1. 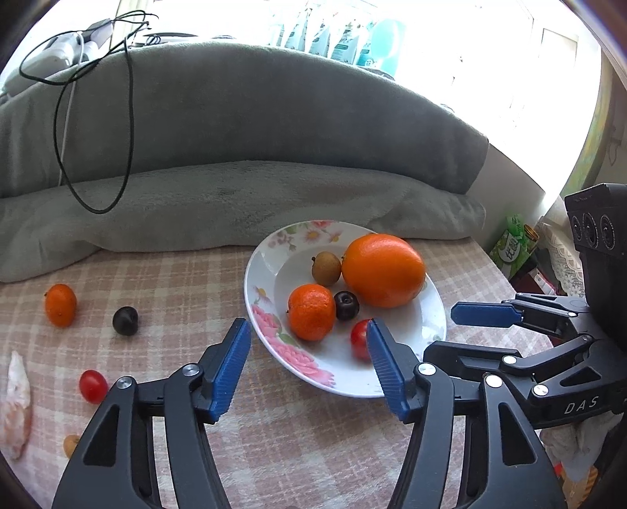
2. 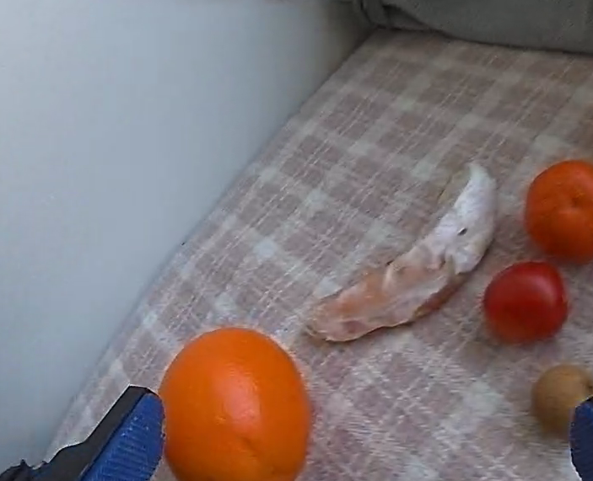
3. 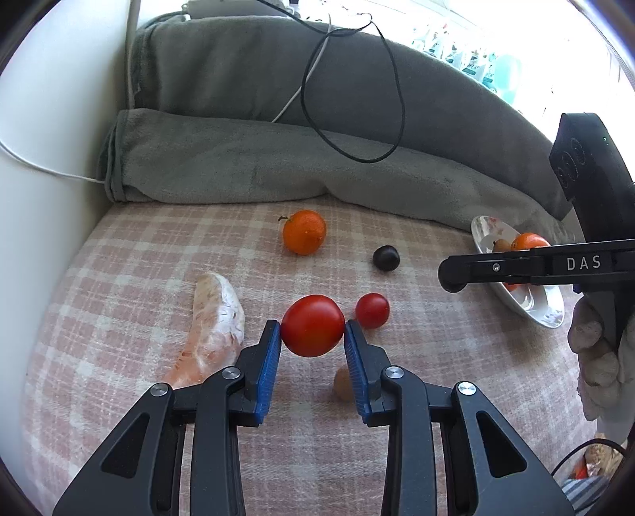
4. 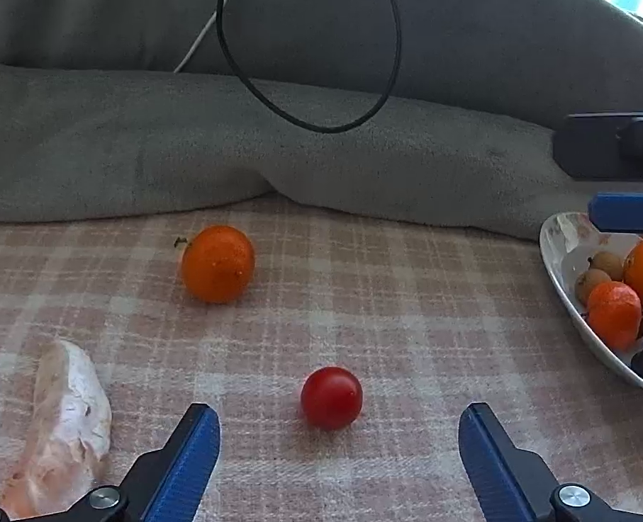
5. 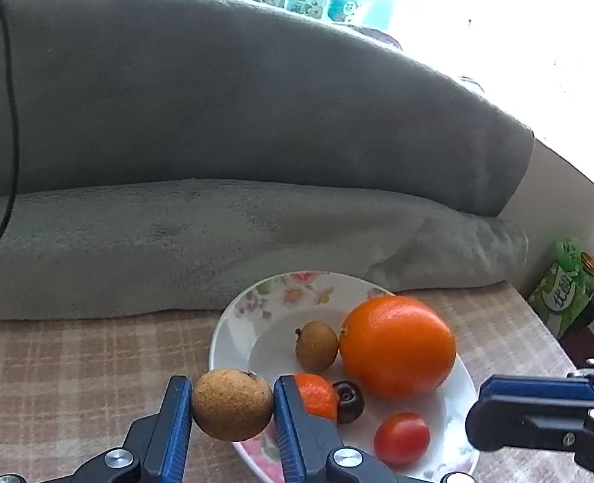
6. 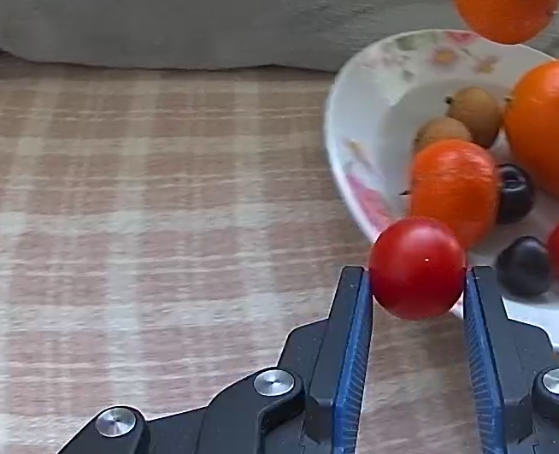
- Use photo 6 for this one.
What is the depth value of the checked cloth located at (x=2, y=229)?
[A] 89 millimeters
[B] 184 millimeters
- B
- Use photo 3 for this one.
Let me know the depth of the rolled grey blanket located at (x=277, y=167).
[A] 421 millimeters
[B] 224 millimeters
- B
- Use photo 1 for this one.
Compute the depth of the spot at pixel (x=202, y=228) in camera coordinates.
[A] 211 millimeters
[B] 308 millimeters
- A
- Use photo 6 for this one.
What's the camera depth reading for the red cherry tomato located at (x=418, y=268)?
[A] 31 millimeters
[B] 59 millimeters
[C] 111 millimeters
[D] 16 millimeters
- C
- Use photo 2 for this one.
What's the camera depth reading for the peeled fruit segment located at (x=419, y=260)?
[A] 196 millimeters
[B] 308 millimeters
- A
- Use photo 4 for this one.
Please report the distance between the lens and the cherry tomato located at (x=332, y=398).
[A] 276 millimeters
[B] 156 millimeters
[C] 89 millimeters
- B
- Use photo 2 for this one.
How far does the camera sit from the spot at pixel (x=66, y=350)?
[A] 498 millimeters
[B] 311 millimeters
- B
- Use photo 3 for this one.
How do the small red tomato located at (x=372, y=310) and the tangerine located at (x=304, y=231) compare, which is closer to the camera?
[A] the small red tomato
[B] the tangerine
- A
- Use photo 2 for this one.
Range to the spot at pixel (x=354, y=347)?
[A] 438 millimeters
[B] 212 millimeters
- B
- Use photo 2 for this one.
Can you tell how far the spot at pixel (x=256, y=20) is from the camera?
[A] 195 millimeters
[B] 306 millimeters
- B
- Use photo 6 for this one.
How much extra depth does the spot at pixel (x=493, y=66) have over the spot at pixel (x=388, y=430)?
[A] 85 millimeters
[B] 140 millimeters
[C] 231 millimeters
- A
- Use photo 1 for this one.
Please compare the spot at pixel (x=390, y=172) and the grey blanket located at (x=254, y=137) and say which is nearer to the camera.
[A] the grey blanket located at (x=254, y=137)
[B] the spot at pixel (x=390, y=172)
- A
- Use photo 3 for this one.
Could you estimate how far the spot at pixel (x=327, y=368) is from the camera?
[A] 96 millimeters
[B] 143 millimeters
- B
